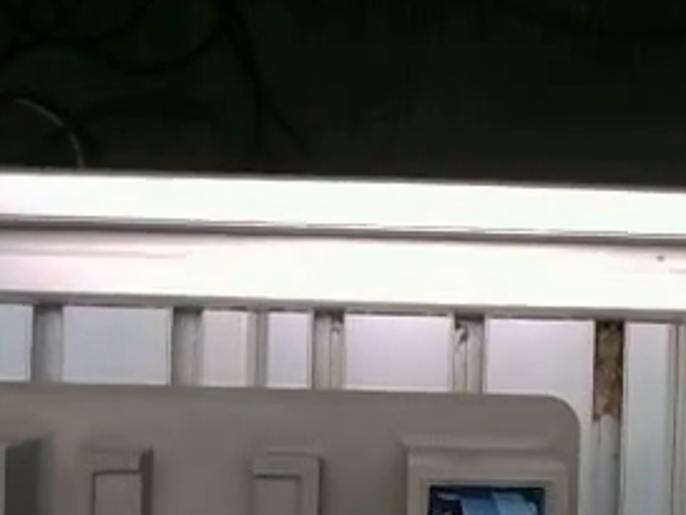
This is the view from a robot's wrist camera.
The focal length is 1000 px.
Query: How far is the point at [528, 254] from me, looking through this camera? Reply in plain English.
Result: Roughly 28.0 cm from the viewpoint.
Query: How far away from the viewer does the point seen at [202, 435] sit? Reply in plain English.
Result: About 27.3 cm.
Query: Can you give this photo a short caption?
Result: A brightly lit white rail above a grey panel with raised shapes.
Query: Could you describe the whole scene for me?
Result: A bright white horizontal band crosses the picture, with a dark area above it where a few cable-like curves can be made out. Below the band is a row of pale panels separated by grey vertical strips, one of which has a brownish patch. In front of them at the bottom is a grey panel with a rounded corner, raised rectangular shapes and a framed opening showing something blue.
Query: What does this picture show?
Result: It shows a bright white horizontal structure against a dark background, with a grey panel that has raised rectangular shapes and a framed blue area at the bottom.
